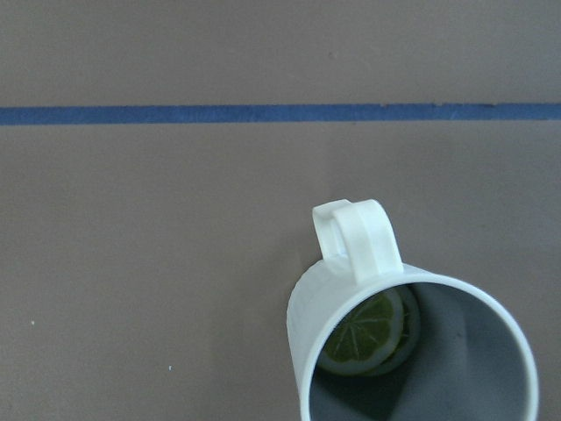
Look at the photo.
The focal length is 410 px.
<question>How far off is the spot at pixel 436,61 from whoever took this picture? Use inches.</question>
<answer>The depth is 8.3 inches.</answer>
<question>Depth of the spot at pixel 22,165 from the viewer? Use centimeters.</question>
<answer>The depth is 20.4 centimeters.</answer>
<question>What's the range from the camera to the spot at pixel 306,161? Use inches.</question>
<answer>Roughly 8.2 inches.</answer>
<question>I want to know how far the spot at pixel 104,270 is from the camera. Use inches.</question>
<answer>The spot at pixel 104,270 sits about 8.2 inches away.</answer>
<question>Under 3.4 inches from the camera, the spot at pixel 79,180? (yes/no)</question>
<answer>no</answer>
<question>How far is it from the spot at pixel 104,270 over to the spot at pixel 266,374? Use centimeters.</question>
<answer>It's about 9.9 centimeters.</answer>
